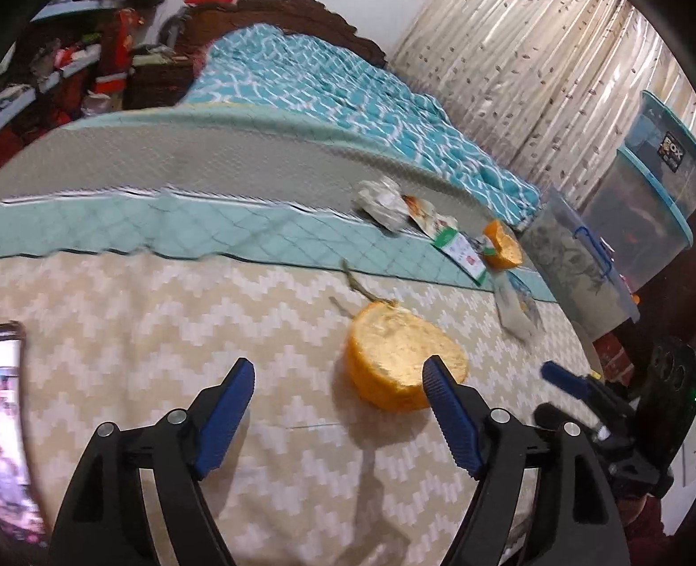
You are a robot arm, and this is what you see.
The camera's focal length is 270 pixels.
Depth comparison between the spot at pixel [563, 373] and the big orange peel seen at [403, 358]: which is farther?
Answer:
The spot at pixel [563, 373].
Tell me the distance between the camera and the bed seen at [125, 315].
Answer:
~13.1 centimeters.
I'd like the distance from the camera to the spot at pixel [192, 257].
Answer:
~18.3 centimeters.
